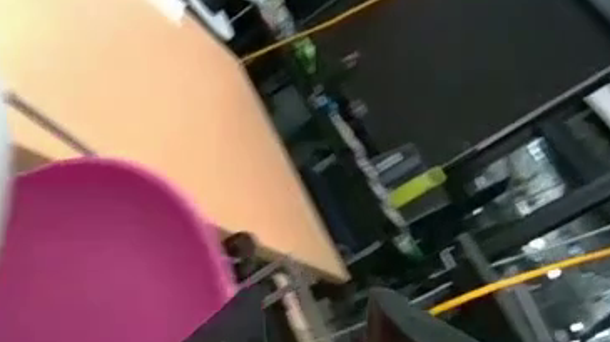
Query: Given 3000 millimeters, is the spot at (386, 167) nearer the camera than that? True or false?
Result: True.
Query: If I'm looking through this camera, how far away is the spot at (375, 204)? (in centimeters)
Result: 216.3 centimeters.
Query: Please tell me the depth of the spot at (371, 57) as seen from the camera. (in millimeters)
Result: 3074 millimeters.
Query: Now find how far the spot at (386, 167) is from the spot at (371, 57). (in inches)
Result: 31.7 inches.
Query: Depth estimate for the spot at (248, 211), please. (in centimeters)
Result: 95.0 centimeters.
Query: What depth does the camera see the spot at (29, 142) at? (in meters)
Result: 0.482 meters.
